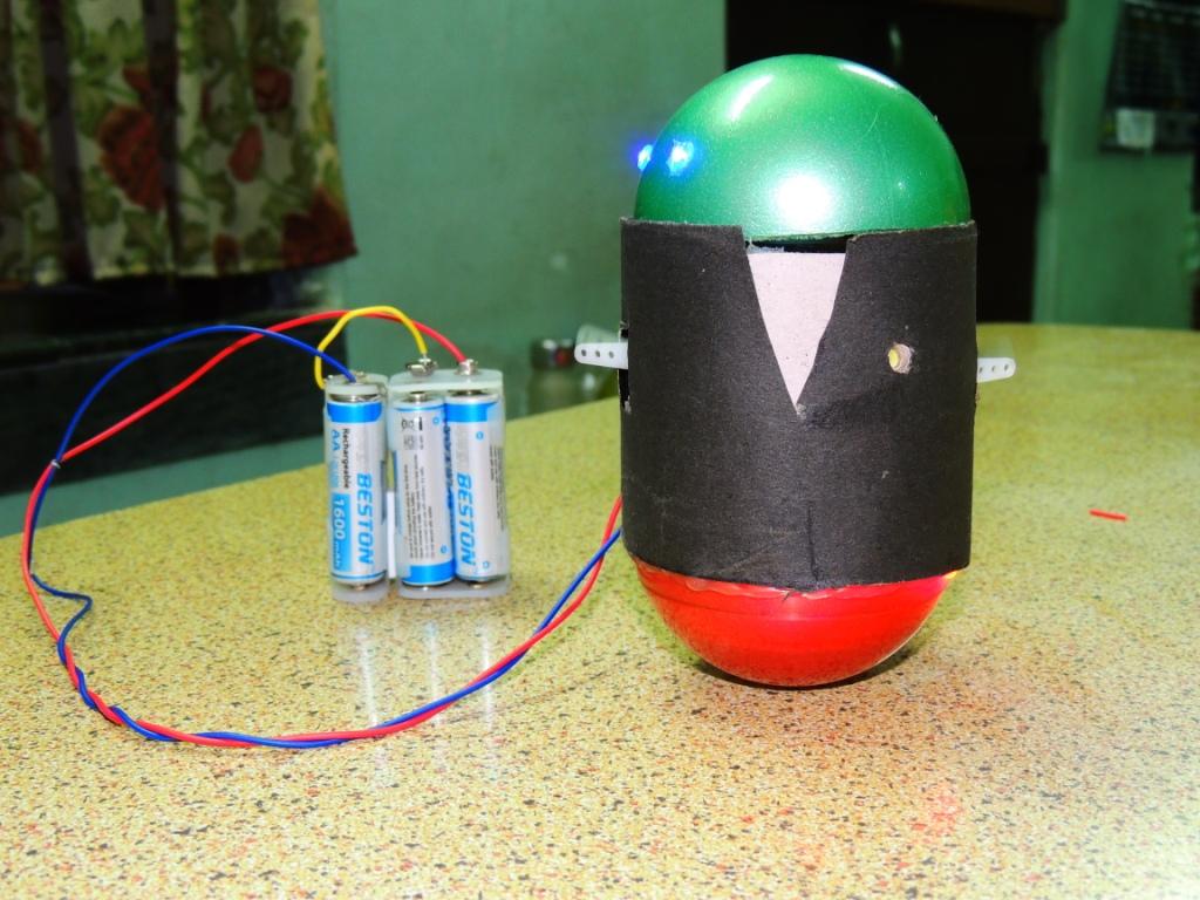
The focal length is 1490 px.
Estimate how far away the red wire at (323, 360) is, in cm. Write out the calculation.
Opposite edges: (22, 528), (620, 528)
Real size: about 14.2 cm
Size in the image = 620 - 22 = 598 px
Depth = focal length * real size / size in the image = 1490 * 14.2 / 598 = 35.4 cm
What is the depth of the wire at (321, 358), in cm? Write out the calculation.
Opposite edges: (22, 533), (621, 533)
Real size: about 14.2 cm
Size in the image = 621 - 22 = 599 px
Depth = focal length * real size / size in the image = 1490 * 14.2 / 599 = 35.3 cm
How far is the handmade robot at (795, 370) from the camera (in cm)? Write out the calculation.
Opposite edges: (795, 56), (795, 689)
Real size: about 13.8 cm
Size in the image = 689 - 56 = 633 px
Depth = focal length * real size / size in the image = 1490 * 13.8 / 633 = 32.5 cm
